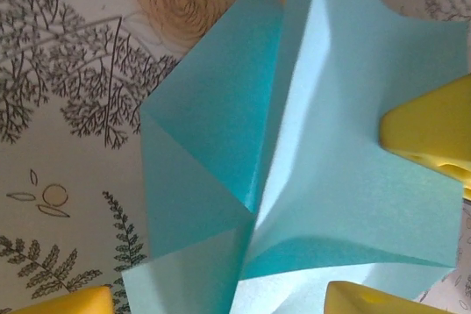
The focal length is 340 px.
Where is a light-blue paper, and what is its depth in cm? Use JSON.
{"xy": [274, 190], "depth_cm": 11.5}
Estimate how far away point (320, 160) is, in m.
0.13
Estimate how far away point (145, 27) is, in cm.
12.9
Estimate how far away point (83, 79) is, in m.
0.12
